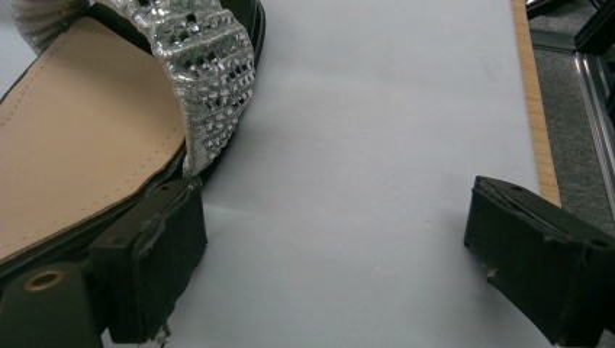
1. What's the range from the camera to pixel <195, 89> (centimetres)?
Roughly 8.6cm from the viewpoint.
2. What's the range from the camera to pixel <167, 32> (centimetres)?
Roughly 8.3cm from the viewpoint.
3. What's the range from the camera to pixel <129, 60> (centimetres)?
Roughly 11.8cm from the viewpoint.
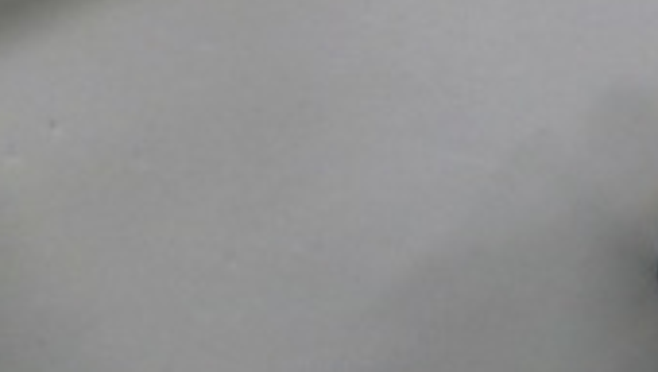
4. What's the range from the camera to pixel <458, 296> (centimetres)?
Roughly 10.5cm from the viewpoint.
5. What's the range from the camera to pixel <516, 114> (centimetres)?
Roughly 11.4cm from the viewpoint.
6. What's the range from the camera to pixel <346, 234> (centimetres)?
Roughly 10.5cm from the viewpoint.
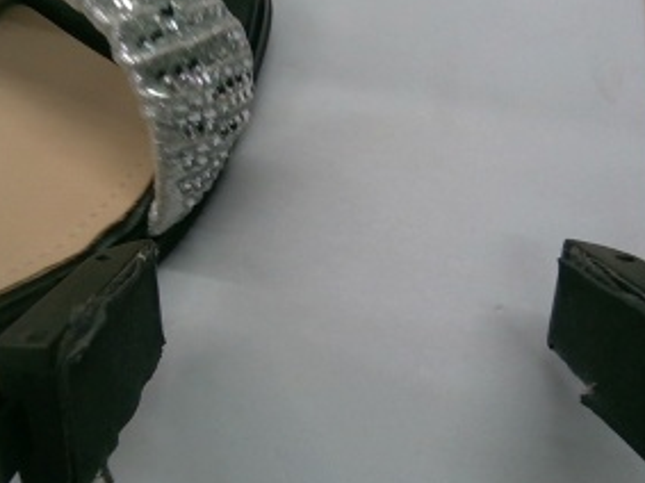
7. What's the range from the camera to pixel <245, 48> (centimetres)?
Roughly 10.8cm from the viewpoint.
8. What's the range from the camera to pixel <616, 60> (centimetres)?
Roughly 15.8cm from the viewpoint.
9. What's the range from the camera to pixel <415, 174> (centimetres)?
Roughly 13.7cm from the viewpoint.
